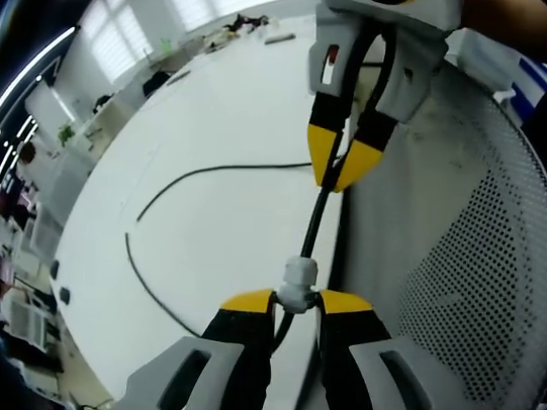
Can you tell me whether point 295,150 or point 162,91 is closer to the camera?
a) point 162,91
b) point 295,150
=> b
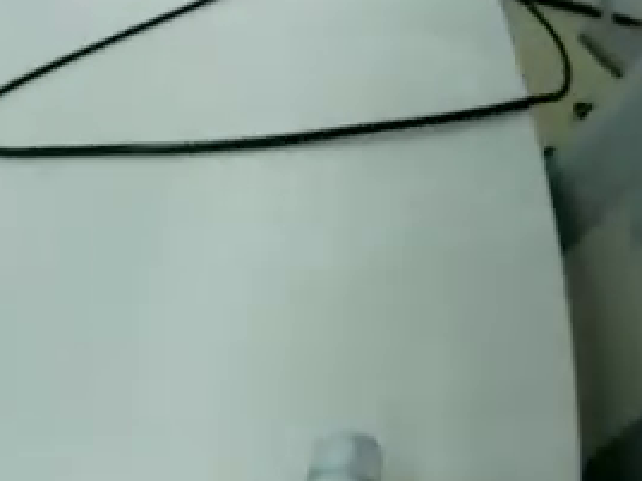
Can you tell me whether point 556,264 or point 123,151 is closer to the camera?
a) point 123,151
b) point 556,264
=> b
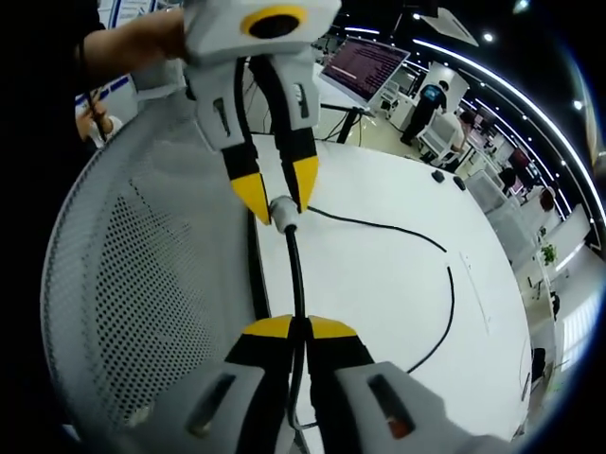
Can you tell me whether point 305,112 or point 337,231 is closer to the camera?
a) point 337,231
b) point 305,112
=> b
